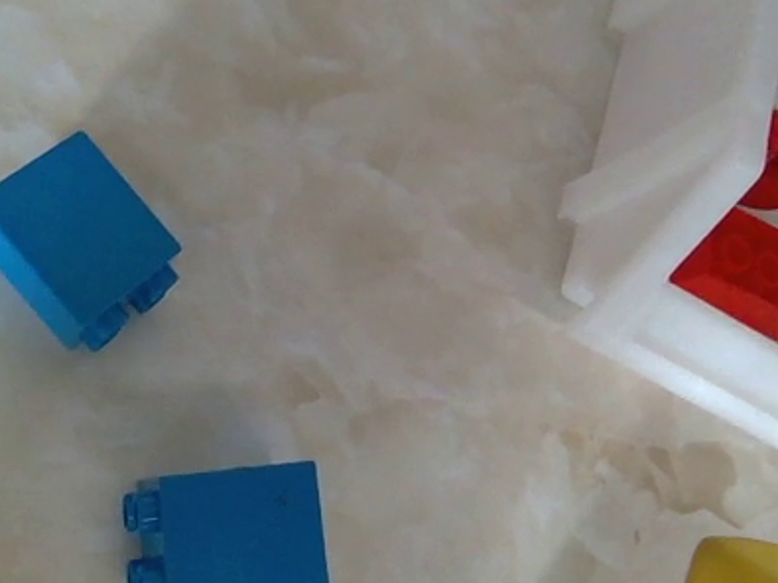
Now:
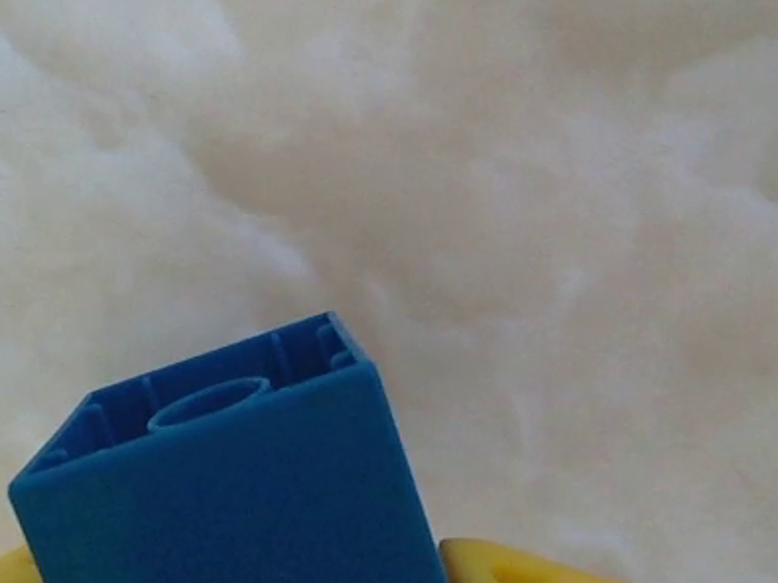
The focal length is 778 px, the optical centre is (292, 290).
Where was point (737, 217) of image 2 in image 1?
[357, 177]
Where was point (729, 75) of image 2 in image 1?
[341, 108]
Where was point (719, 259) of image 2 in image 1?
[351, 197]
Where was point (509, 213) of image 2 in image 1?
[230, 170]
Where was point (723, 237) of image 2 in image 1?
[352, 186]
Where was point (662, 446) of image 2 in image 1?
[336, 297]
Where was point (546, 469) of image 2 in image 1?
[268, 308]
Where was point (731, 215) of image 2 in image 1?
[354, 176]
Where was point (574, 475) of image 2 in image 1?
[285, 312]
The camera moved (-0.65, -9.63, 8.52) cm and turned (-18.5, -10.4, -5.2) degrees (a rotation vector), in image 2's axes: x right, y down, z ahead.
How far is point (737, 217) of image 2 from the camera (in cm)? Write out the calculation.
In image 1: (357, 177)
Lens distortion: small
Corrected for the turn = (357, 177) rotated by (18.5, 10.4, 5.2) degrees = (544, -98)
Disparity in y = -98 − 217 = -315 px
Pixels from centre = -98 − 290 = -388 px
Depth = (focal length × move down − pixels from centre × move ahead) / disparity = (778 × (-9.63) − (-388) × 8.52) / (-315) = (-7492.14 − (-3305.76)) / (-315) = -4186.38 / (-315) = 13.3 cm
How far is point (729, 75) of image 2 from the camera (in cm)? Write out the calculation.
In image 1: (341, 108)
Lens distortion: small
Corrected for the turn = (341, 108) rotated by (18.5, 10.4, 5.2) degrees = (538, -188)
Disparity in y = -188 − 75 = -263 px
Pixels from centre = -188 − 290 = -478 px
Depth = (focal length × move down − pixels from centre × move ahead) / disparity = (778 × (-9.63) − (-478) × 8.52) / (-263) = (-7492.14 − (-4072.56)) / (-263) = -3419.58 / (-263) = 13.0 cm
